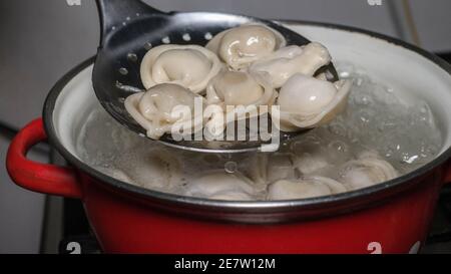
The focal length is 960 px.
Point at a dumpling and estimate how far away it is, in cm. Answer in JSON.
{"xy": [310, 102], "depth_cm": 45.9}
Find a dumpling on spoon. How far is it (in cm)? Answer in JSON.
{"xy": [292, 62], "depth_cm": 48.2}
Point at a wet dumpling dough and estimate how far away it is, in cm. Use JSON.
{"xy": [179, 66], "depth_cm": 48.7}
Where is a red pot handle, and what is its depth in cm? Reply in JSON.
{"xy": [38, 170], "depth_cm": 44.7}
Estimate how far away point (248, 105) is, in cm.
46.2
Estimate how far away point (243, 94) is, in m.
0.466
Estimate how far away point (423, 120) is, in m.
0.498
